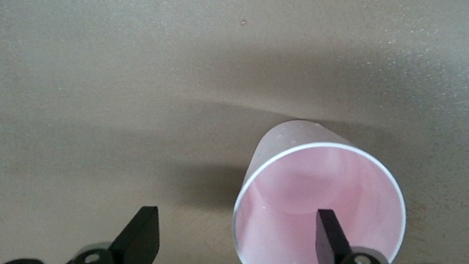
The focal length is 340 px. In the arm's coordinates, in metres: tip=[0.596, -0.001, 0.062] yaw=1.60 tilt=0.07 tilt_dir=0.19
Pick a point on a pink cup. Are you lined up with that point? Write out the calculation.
Pink cup: pixel (305, 170)
Spot straight below the gripper: (237, 233)
Offset right in the image: about 0.042 m
Offset up in the image: about 0.008 m
Image right, in the arm's axes = (cos(yaw), sin(yaw)) = (cos(1.60), sin(1.60)) = (-0.029, 1.000)
Image up, in the arm's axes = (-sin(yaw), cos(yaw)) = (-1.000, -0.029)
Move = offset right * image right + offset up * image up = 0.042 * (-0.029, 1.000) + 0.008 * (-1.000, -0.029) = (-0.009, 0.042) m
Goal = tip + move = (0.596, -0.001) + (-0.009, 0.042) = (0.587, 0.041) m
Length of the move = sqrt((-0.009)^2 + 0.042^2) = 0.043 m
Lined up (within 0.02 m)? 0.043 >= 0.02, so no
